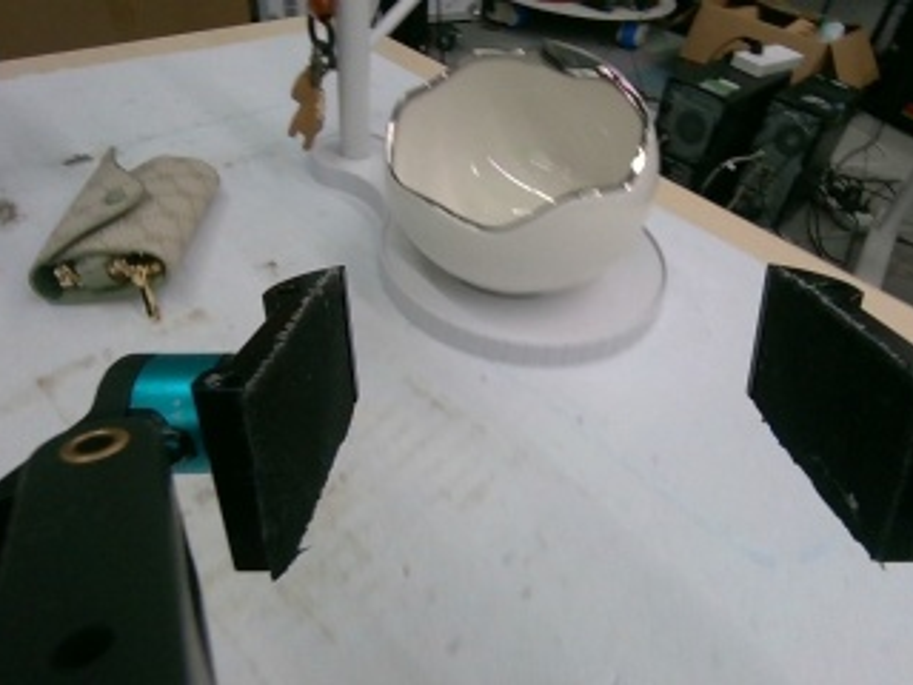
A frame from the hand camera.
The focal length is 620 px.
The estimated width of the white ceramic bowl is 12.7 centimeters.
Relative to the camera, the white ceramic bowl sits at a depth of 35.3 centimeters.
